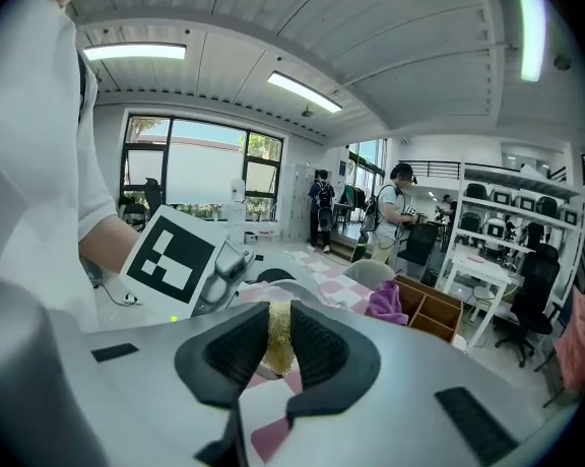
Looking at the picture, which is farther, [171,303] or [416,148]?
[416,148]

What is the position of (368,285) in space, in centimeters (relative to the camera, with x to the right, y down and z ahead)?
(42.3, 29.3, 79.7)

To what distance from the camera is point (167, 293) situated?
91mm

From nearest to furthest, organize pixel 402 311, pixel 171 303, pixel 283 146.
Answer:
pixel 171 303 → pixel 402 311 → pixel 283 146

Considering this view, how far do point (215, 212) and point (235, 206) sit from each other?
2.271 feet

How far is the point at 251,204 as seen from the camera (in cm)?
366.6

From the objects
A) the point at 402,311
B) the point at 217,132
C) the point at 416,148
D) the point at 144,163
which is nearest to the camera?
the point at 402,311

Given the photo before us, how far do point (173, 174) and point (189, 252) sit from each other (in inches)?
137.23

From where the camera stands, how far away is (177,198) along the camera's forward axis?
261.1cm

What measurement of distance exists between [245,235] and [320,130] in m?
3.236

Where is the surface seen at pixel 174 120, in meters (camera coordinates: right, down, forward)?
(-2.341, -2.264, 2.096)

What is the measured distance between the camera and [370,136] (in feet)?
9.160

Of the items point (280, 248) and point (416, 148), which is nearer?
point (280, 248)

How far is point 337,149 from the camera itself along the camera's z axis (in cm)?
427.2

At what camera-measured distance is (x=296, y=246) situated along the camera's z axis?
3.552 m

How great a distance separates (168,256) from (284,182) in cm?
365.2

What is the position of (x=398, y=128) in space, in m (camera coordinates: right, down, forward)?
(2.096, -1.997, 2.290)

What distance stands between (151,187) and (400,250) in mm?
4390

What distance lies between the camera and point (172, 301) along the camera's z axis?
0.092 m

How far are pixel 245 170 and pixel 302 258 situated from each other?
10.578 feet

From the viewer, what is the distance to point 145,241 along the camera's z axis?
0.087 metres

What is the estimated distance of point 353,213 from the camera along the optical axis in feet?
17.145

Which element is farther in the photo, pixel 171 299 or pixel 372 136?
pixel 372 136
